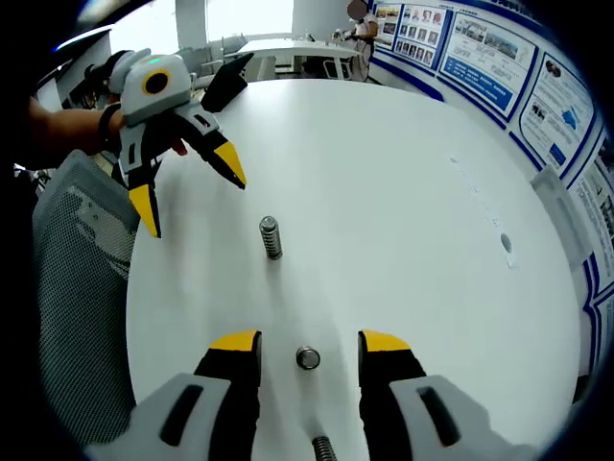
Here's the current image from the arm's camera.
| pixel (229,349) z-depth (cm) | 8.1 |
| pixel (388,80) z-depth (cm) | 239.5 |
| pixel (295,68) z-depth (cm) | 263.7 |
